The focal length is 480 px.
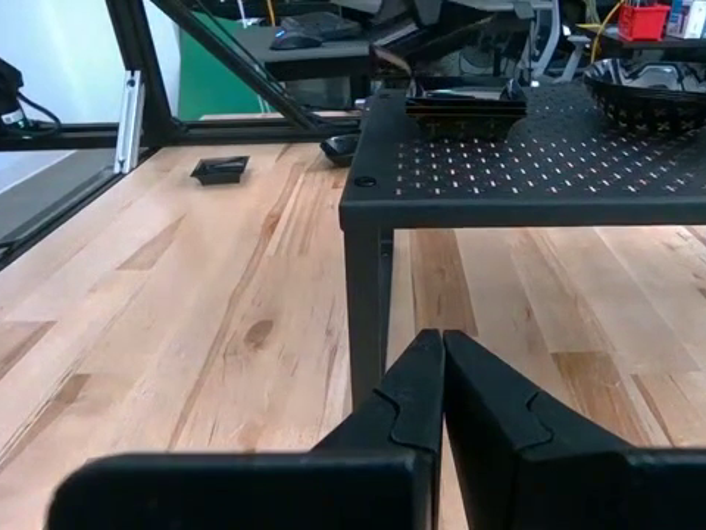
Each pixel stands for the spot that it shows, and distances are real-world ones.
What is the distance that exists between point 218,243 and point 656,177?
365 millimetres

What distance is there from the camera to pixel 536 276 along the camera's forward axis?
1.229 feet

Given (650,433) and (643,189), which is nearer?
(643,189)

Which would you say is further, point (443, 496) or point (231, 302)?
point (231, 302)

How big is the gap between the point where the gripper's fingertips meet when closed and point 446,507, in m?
0.15

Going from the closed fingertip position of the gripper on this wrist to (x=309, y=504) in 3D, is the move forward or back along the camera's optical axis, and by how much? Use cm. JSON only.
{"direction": "back", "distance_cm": 7.2}

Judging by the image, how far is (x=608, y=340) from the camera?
0.30 meters

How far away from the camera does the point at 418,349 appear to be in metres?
0.09

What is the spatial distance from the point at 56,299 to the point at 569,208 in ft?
1.25

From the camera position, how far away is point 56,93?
2.30m

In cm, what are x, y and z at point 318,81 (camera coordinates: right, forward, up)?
(-7.5, 108.6, 41.2)

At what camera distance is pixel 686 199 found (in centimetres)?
17.4

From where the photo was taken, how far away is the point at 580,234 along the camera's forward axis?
42.6cm

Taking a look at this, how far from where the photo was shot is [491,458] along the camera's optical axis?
0.212ft

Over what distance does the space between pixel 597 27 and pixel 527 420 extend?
11.219 ft

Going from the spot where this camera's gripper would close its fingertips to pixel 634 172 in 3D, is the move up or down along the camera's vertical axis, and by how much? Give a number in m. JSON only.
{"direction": "up", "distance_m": 0.059}

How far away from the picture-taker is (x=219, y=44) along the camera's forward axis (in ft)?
2.17

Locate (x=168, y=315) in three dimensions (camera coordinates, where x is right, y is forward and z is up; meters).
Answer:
(-0.134, 0.363, -0.037)

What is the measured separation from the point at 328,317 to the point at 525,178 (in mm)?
193

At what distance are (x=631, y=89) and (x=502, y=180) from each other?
112mm

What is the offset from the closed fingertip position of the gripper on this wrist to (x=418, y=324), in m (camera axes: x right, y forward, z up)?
(0.026, 0.227, -0.023)

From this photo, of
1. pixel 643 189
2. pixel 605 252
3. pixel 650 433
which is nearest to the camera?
pixel 643 189

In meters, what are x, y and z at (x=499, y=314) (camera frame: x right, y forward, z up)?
(0.106, 0.337, -0.036)

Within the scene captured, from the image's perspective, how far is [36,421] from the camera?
0.935ft

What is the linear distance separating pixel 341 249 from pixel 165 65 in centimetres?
49.6

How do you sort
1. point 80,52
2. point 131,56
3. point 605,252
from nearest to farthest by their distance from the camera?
point 605,252, point 131,56, point 80,52

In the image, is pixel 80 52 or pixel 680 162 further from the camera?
pixel 80 52
